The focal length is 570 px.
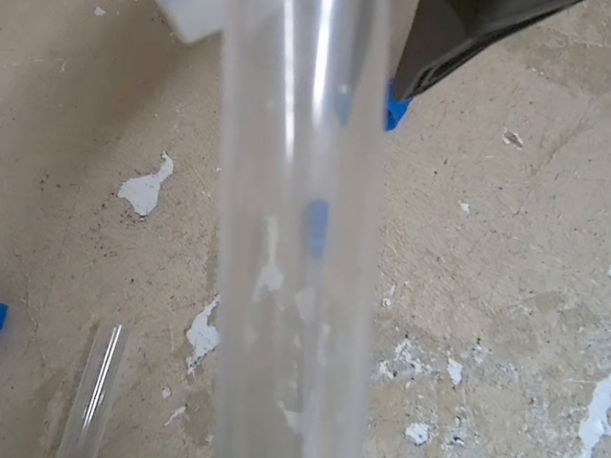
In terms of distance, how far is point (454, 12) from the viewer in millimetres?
157

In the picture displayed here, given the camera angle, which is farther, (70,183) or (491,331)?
(70,183)

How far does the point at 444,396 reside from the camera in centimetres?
22.5

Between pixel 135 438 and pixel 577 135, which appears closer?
pixel 135 438

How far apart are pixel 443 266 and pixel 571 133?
82 mm

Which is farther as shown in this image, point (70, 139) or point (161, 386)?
point (70, 139)

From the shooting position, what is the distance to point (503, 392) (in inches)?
8.80

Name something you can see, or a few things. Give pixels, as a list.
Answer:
- test tube (306, 159)

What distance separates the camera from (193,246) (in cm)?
25.5

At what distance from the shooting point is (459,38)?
0.528ft

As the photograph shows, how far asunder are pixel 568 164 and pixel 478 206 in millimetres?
43

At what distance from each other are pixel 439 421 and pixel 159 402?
0.364ft

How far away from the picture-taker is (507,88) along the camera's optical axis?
0.27m

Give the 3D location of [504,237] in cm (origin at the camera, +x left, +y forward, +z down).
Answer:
(-8.2, 24.5, 0.3)

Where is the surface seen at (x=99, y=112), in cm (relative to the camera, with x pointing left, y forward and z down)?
(10.6, 28.6, -5.6)

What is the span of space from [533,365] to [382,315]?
59 mm

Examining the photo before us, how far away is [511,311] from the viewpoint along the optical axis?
23.4 centimetres

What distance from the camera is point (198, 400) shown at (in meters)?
0.23
